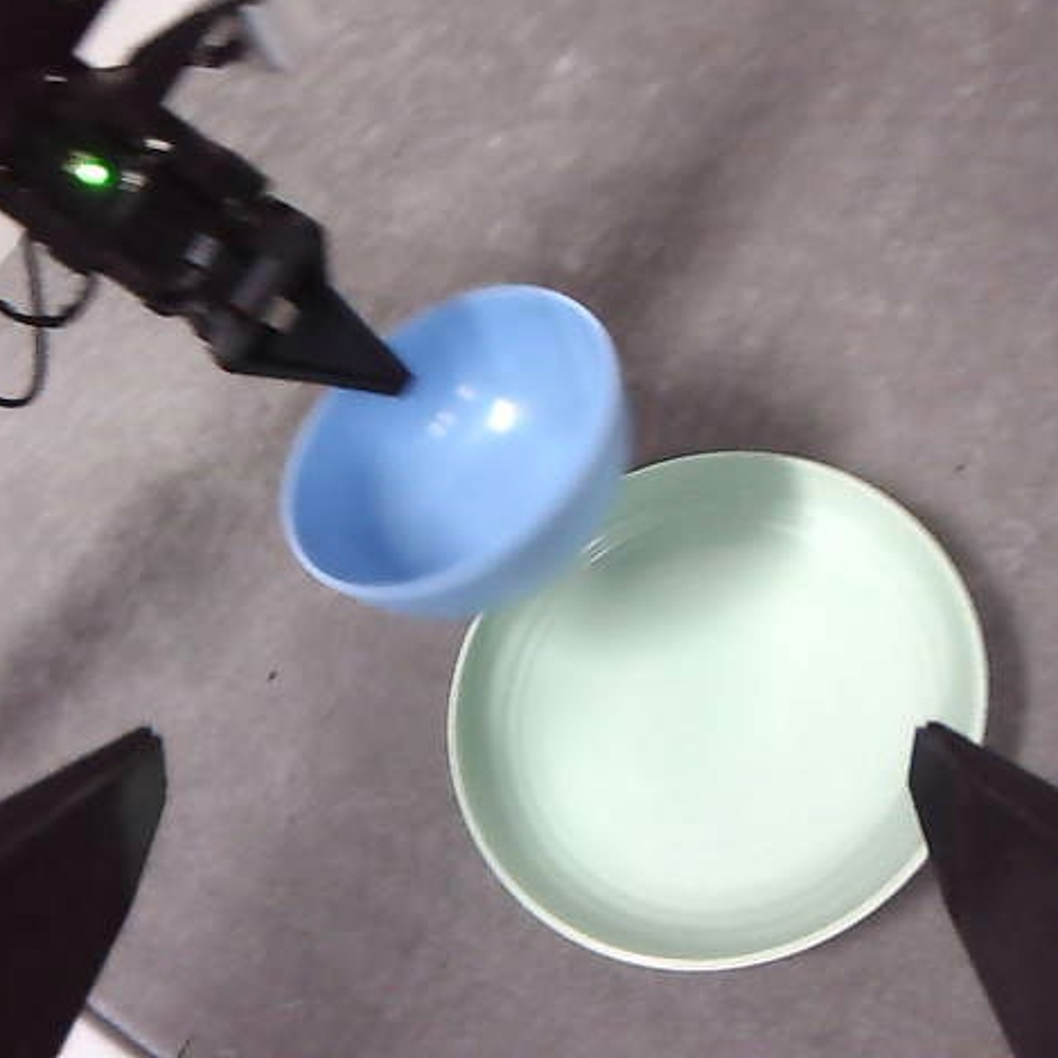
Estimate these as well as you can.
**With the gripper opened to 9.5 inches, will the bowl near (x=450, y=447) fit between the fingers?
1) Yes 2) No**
1) Yes

